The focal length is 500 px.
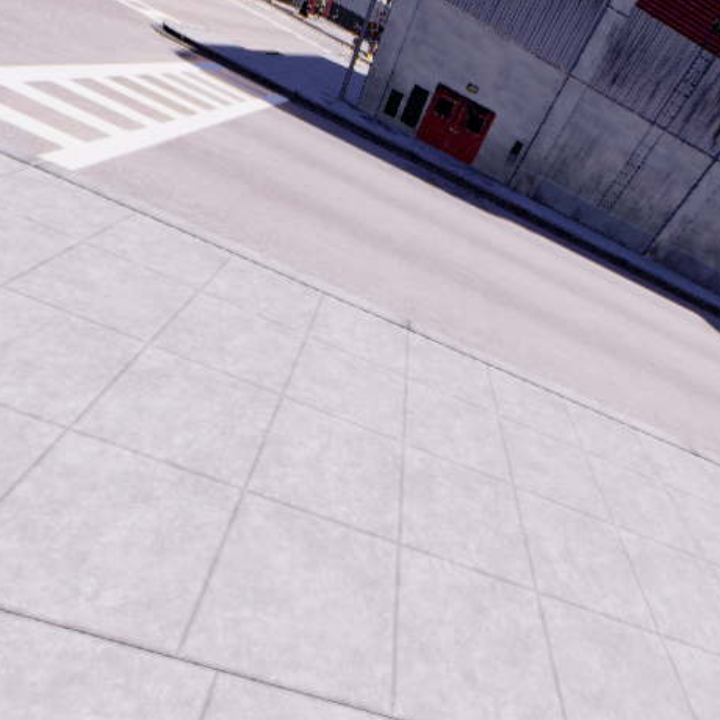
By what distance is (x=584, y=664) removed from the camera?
3.48 m

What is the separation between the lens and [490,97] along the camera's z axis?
2356 cm

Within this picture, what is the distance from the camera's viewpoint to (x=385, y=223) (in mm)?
11906

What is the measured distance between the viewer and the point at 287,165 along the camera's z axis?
12387 mm

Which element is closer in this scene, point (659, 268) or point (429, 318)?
point (429, 318)

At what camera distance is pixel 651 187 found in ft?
80.5

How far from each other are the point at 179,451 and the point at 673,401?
1013 cm

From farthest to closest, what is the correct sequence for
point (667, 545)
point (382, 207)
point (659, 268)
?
point (659, 268)
point (382, 207)
point (667, 545)

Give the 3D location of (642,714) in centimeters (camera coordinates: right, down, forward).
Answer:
(205, 256, 330)

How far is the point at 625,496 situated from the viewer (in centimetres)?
568

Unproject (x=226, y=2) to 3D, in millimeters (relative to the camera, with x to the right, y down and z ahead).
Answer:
(-11032, -29547, 45597)

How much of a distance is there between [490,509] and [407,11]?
2370 centimetres

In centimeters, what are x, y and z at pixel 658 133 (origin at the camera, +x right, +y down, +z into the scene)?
(1364, -1020, 2349)

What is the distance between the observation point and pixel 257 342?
5.29 meters

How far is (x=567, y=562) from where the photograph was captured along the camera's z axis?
14.2 feet

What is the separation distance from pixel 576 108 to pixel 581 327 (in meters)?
16.4

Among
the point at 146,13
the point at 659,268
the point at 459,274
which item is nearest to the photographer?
the point at 459,274

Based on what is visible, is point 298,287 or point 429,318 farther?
point 429,318

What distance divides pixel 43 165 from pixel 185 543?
564 cm

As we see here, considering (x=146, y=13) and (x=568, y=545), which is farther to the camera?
(x=146, y=13)

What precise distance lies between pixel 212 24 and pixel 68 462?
3176cm

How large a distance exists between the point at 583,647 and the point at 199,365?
3.96 metres

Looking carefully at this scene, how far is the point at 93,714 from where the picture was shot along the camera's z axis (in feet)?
7.30
